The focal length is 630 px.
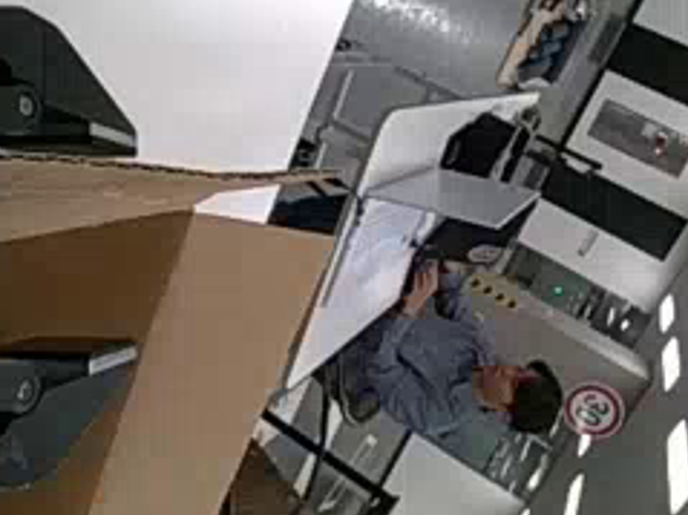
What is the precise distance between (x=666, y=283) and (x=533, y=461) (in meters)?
3.496

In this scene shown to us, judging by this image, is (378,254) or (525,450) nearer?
(378,254)

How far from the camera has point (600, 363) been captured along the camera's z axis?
295.77 inches

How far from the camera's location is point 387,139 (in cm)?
104.9

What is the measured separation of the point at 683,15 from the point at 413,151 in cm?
883.2

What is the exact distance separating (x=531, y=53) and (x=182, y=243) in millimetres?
4809

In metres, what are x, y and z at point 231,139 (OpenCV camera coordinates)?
(-0.082, -0.088, 0.469)

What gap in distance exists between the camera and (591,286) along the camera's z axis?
9289 mm

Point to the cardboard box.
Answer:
[214, 338]

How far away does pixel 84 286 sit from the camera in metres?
0.277

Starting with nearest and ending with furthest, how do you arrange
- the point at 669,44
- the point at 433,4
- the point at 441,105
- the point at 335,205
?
the point at 441,105
the point at 335,205
the point at 433,4
the point at 669,44

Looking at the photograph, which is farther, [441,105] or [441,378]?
[441,378]

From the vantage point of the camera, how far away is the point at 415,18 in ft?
8.984

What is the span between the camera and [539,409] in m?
1.713

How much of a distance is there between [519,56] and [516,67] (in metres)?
0.106

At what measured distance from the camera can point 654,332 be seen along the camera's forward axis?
28.419ft

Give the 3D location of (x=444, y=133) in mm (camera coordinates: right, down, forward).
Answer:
(219, -267, 1324)

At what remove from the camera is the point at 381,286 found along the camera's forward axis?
147.3 cm
